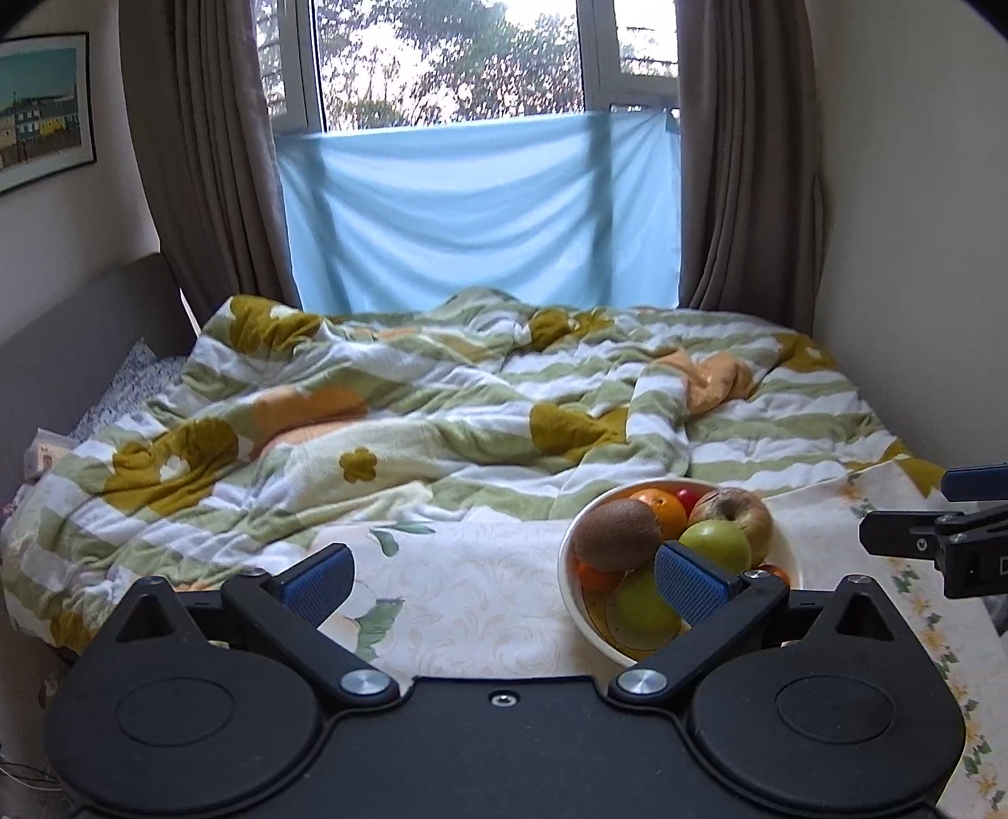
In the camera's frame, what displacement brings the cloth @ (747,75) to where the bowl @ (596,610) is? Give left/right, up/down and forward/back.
left: 603mm; down: 1136mm; back: 539mm
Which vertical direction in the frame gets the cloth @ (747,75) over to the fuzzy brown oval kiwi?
down
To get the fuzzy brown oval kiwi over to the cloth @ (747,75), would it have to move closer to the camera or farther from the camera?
farther
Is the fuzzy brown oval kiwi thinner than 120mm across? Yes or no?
yes
